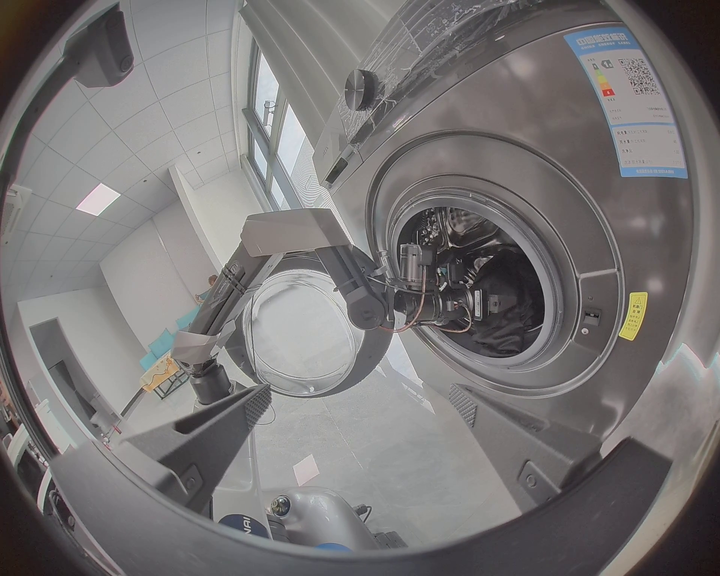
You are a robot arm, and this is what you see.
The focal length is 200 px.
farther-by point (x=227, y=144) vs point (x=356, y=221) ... 1.972 m.
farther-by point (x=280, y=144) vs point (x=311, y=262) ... 1.576 m.
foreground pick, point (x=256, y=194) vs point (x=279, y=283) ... Point (x=279, y=283).
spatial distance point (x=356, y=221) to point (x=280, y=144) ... 2.461 m.
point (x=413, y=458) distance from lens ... 0.447 m.
